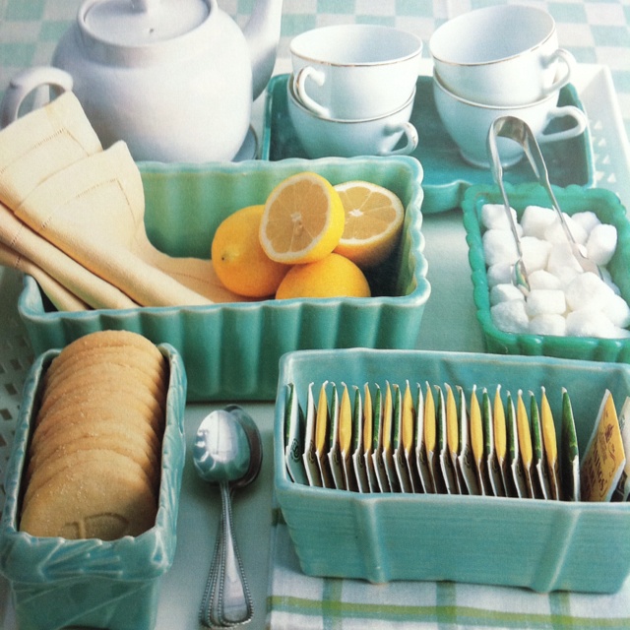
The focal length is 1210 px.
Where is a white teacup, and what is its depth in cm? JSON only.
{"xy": [482, 117], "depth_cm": 76.8}
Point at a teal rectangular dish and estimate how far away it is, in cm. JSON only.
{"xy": [254, 325], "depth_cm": 64.5}
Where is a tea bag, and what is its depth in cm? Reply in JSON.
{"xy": [549, 446], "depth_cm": 57.3}
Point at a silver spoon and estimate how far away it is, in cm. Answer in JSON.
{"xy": [230, 473], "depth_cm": 62.3}
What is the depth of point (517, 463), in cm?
57.1
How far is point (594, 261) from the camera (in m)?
0.696
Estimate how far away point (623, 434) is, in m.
0.566
